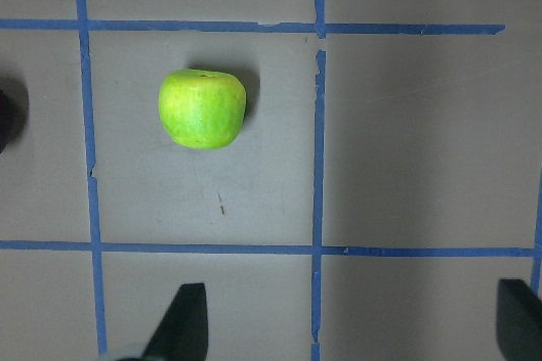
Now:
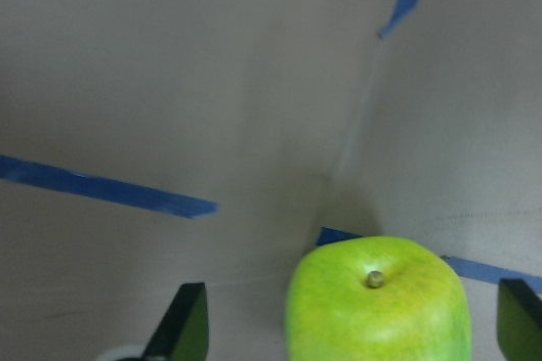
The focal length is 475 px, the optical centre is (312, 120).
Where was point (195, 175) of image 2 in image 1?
[386, 11]
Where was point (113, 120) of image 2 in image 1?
out of view
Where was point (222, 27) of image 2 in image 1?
out of view
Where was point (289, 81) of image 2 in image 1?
out of view
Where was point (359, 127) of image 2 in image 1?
out of view
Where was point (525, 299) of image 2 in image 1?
on the gripper
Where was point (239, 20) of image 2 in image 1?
out of view
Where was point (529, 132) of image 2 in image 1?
out of view
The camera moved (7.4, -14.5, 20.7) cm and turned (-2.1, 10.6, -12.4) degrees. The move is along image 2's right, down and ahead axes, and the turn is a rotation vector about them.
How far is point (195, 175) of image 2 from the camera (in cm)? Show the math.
In image 1: (386, 11)
Lens distortion: small
Without the rotation = (386, 11) rotated by (2.1, -10.6, 12.4) degrees = (322, 3)
Disparity in y = 3 − 175 = -172 px
Pixels from centre = 3 − 120 = -117 px
Depth = (focal length × move down − pixels from centre × move ahead) / disparity = (475 × (-14.5) − (-117) × 20.7) / (-172) = (-6887.5 − (-2421.9)) / (-172) = -4465.6 / (-172) = 26.0 cm
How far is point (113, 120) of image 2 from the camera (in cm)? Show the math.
In image 1: out of view, so can't triangulate
Estimated depth ≈ 24.9 cm
